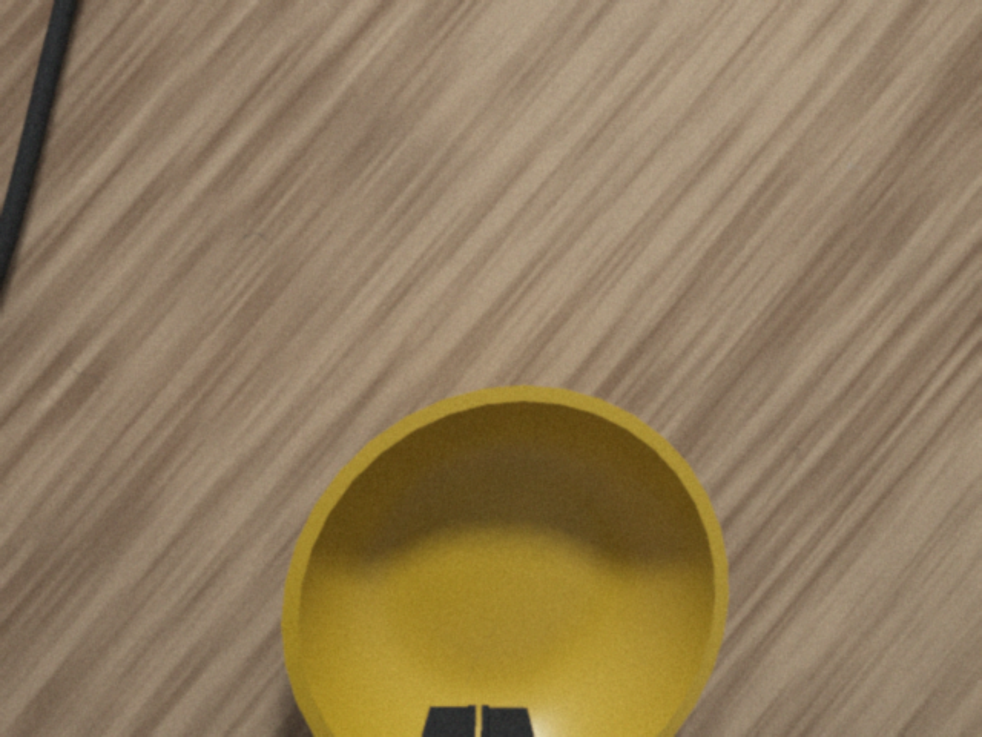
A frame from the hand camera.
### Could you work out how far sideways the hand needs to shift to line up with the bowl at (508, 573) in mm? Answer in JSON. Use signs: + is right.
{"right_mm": 6}

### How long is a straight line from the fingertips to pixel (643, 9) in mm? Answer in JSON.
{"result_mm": 146}

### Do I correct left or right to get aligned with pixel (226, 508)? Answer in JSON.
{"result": "left"}

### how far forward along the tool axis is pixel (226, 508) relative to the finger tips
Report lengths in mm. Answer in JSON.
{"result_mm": 29}

